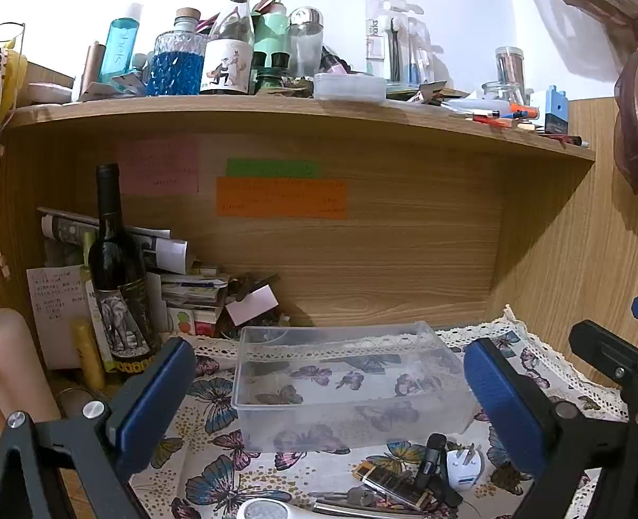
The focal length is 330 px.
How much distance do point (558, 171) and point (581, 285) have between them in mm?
187

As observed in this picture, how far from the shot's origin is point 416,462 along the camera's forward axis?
0.930ft

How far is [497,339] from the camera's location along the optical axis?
0.509m

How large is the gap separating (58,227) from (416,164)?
1.827 ft

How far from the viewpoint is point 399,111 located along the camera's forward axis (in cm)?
27.6

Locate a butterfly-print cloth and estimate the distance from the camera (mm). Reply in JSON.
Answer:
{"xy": [204, 435], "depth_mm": 308}

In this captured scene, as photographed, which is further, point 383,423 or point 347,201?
point 347,201

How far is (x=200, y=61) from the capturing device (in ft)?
0.899

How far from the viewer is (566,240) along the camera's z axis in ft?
1.310

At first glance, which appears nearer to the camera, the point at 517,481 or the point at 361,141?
the point at 517,481

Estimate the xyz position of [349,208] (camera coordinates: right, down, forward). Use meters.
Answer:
(0.050, -0.083, 0.521)

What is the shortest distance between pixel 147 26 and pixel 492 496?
0.794 meters

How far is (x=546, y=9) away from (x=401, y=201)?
521 millimetres

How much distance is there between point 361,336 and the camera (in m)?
0.452

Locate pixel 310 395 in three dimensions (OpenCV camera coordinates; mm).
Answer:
(-13, 177, 396)

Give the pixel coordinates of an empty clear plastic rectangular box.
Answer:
[345, 382]

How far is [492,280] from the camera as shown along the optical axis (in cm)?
59.8

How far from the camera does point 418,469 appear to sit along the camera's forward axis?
0.277 meters

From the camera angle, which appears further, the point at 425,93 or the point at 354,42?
the point at 354,42
